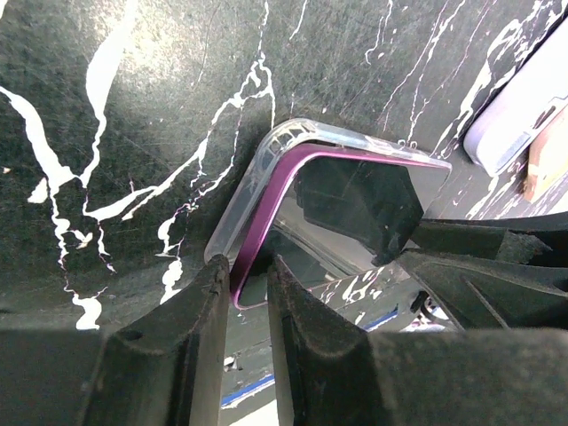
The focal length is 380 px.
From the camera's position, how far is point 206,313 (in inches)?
3.42

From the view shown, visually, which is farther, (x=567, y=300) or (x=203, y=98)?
(x=567, y=300)

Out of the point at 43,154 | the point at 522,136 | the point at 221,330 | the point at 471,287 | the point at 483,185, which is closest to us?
the point at 43,154

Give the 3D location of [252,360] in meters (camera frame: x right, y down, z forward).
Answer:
(-0.023, 0.106, 0.272)

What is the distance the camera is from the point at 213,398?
9.8cm

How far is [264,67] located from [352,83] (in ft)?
0.146

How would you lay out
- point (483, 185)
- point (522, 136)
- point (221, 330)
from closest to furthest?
point (221, 330)
point (522, 136)
point (483, 185)

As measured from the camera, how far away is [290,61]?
122mm

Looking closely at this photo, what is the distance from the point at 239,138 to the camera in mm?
128

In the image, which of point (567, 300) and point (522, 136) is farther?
point (522, 136)

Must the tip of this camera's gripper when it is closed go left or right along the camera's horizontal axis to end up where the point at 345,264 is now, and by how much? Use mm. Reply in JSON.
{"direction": "right", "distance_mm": 47}

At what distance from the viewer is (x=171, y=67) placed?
0.321 ft

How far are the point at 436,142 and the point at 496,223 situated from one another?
0.064 m

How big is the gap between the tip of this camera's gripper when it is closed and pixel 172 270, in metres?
0.030

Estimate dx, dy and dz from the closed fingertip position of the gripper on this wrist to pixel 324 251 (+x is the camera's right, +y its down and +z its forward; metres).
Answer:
(0.033, -0.001, 0.032)

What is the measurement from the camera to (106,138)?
3.88 inches

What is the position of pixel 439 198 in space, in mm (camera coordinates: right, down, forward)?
(113, -11, 289)

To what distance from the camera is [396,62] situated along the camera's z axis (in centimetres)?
15.6

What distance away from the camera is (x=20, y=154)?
87mm

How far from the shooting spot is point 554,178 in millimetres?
435

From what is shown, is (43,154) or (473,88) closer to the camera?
(43,154)

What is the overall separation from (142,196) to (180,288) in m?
0.057

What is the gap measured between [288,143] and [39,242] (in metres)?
0.083

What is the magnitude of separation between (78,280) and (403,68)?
0.486 ft

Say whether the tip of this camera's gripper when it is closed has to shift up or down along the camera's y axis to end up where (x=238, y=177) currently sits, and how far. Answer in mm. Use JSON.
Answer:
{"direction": "up", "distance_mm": 32}

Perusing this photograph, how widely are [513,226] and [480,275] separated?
0.047 meters

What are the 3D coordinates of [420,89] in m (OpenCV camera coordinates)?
(0.061, -0.056, 0.180)
